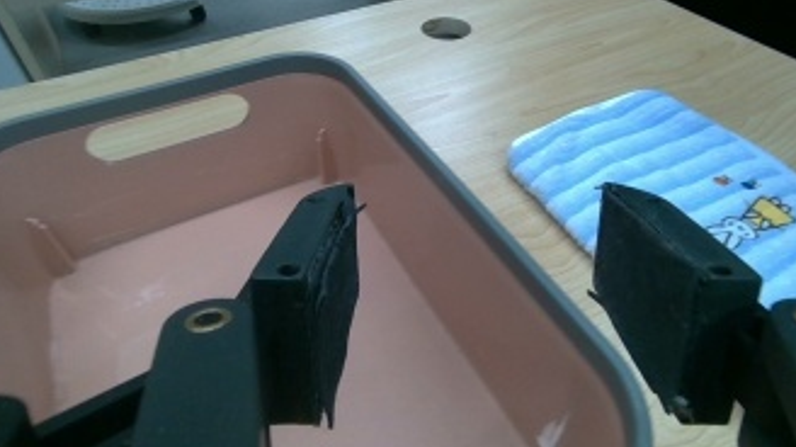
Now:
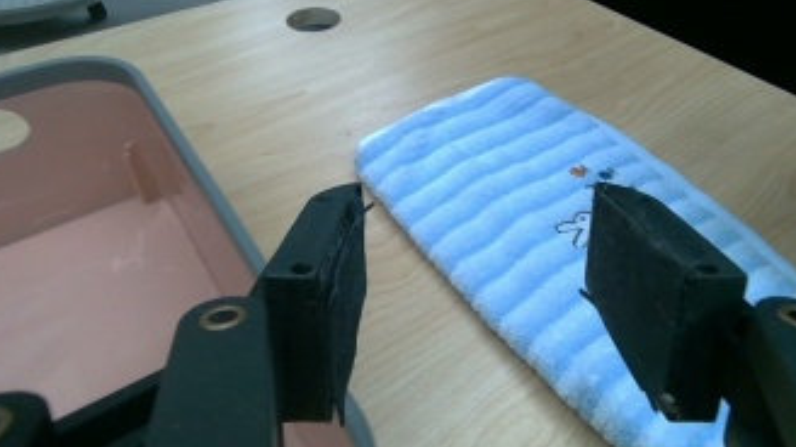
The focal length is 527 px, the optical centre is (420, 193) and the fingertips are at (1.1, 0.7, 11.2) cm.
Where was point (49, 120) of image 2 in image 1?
[264, 105]
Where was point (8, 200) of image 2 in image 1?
[221, 172]
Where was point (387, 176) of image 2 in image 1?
[541, 173]
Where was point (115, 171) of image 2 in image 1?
[305, 153]
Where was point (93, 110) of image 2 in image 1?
[299, 98]
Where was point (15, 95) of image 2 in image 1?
[246, 83]
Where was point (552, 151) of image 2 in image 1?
[693, 160]
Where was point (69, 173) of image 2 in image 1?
[269, 153]
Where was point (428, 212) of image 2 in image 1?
[582, 208]
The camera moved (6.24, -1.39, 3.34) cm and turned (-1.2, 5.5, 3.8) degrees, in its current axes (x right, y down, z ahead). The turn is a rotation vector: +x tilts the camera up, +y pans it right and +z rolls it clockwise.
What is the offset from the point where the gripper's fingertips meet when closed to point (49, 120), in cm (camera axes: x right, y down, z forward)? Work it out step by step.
Match in image 1: (264, 105)
Lens distortion: small
Corrected for the turn = (264, 105) rotated by (1.2, -5.5, -3.8) degrees = (200, 103)
Disparity in x = 200 - 49 = 151 px
Pixels from centre = 200 - 420 = -220 px
Depth = (focal length * move right - pixels from centre * move ahead) / disparity = (527 * 6.24 - (-220) * 3.34) / 151 = (3288.48 - (-734.8)) / 151 = 4023.28 / 151 = 26.6 cm
Right of the camera ~ -18.9 cm
Down from the camera ~ -3.7 cm
From the fingertips = (right, down, depth) - fingertips = (-18.9, -3.7, 26.6) - (1.1, 0.7, 11.2) = (-20.0, -4.4, 15.4) cm
If I closed now, would that point be between the fingertips? no
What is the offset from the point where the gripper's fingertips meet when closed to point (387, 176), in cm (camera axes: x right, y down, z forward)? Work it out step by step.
Match in image 1: (541, 173)
Lens distortion: small
Corrected for the turn = (541, 173) rotated by (1.2, -5.5, -3.8) degrees = (487, 156)
Disparity in x = 487 - 387 = 100 px
Pixels from centre = 487 - 420 = 67 px
Depth = (focal length * move right - pixels from centre * move ahead) / disparity = (527 * 6.24 - 67 * 3.34) / 100 = (3288.48 - 223.78) / 100 = 3064.7 / 100 = 30.6 cm
Right of the camera = (x - centre x) * depth / focal length = (387 - 420) * 30.6 / 527 = -1.9 cm
Down from the camera = (y - centre y) * depth / focal length = (176 - 193) * 30.6 / 527 = -1.0 cm
From the fingertips = (right, down, depth) - fingertips = (-1.9, -1.0, 30.6) - (1.1, 0.7, 11.2) = (-3.0, -1.7, 19.4) cm
If I closed now, would that point be between the fingertips? no
